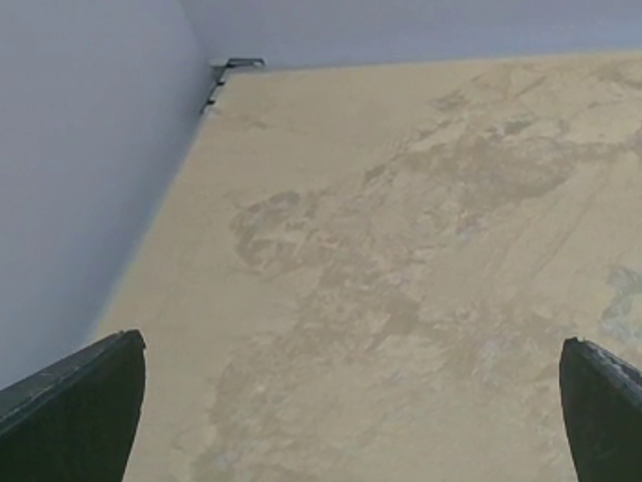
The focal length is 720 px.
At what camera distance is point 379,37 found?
669mm

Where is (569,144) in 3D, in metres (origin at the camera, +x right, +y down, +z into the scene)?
(0.183, -0.071, 0.513)

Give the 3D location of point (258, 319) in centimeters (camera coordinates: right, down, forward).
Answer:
(-4.0, 5.1, 47.7)

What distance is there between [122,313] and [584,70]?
0.403m

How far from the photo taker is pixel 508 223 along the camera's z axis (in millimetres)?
475

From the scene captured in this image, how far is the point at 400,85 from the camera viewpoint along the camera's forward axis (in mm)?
615

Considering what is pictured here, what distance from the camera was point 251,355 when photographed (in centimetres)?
45.8

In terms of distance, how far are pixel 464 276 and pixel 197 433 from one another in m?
0.188

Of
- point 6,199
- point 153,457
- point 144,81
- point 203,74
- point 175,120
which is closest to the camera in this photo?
point 153,457

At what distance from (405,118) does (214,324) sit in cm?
23.0

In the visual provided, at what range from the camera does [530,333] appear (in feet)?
1.354

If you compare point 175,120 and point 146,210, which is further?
point 175,120

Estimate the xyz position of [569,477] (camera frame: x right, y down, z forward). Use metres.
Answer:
(0.125, 0.119, 0.351)

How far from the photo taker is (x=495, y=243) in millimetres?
467

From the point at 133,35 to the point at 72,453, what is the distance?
564 mm

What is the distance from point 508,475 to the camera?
0.360 meters

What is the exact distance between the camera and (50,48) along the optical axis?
21.04 inches

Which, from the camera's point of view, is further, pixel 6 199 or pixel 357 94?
pixel 357 94

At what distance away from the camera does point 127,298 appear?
20.56 inches

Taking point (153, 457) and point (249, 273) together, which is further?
point (249, 273)

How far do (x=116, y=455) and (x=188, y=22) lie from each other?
2.083ft

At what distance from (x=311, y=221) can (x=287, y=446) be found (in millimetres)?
177

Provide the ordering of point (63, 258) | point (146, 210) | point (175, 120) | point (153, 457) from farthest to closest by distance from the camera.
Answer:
1. point (175, 120)
2. point (146, 210)
3. point (63, 258)
4. point (153, 457)
